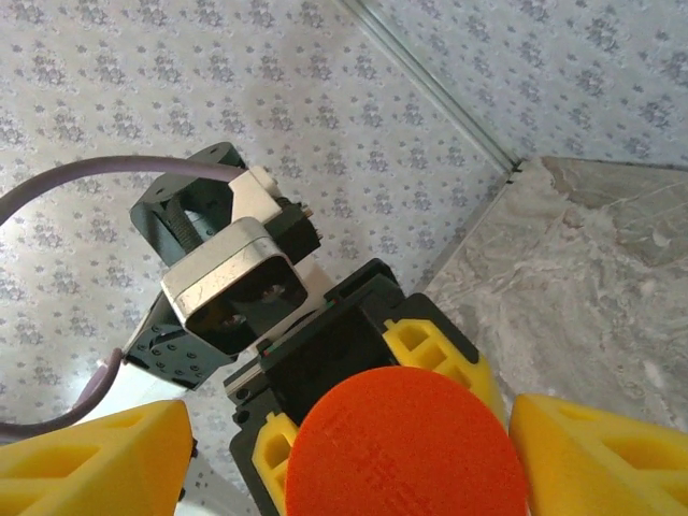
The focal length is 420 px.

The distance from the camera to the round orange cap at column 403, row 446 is 8.3 cm.
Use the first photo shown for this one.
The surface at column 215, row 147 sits 24.0 cm from the camera.
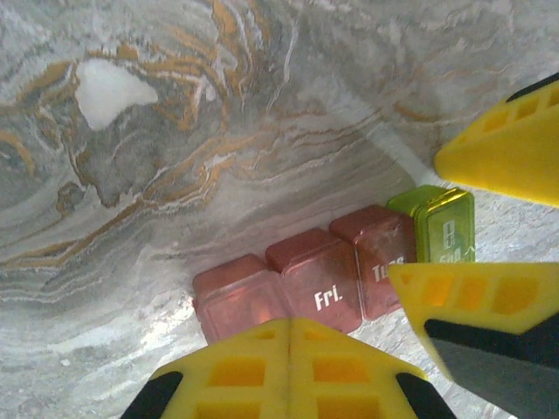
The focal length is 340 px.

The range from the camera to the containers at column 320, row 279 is 12.0 cm.
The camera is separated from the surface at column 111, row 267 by 11.2 cm.
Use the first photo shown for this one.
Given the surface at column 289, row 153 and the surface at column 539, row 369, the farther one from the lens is the surface at column 289, row 153.
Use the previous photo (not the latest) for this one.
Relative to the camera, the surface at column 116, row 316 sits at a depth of 77.2 cm.
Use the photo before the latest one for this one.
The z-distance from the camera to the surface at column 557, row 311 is 58.3 cm.
